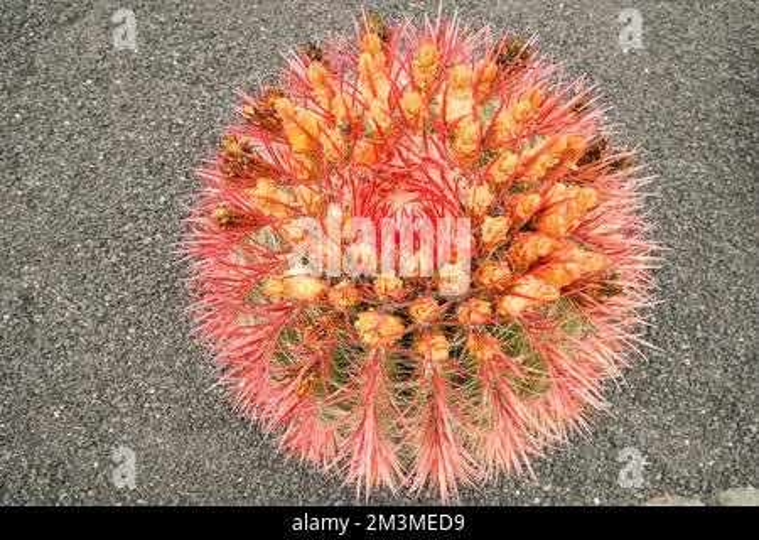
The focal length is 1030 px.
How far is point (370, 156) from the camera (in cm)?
78.3
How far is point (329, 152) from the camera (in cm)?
78.3
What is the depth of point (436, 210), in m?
0.748
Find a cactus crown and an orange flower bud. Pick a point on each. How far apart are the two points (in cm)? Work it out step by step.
Cactus crown: pixel (403, 328), depth ~ 75.6 cm
Orange flower bud: pixel (527, 296), depth ~ 72.9 cm
Offset across the image ~ 9.0 cm
Depth offset = 75.6 - 72.9 = 2.7 cm
Straight-line distance = sqrt(offset across the image**2 + depth offset**2) = sqrt(9.0**2 + 2.7**2) = 9.4 cm
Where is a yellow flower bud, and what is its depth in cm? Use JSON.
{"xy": [378, 329], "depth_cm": 72.2}
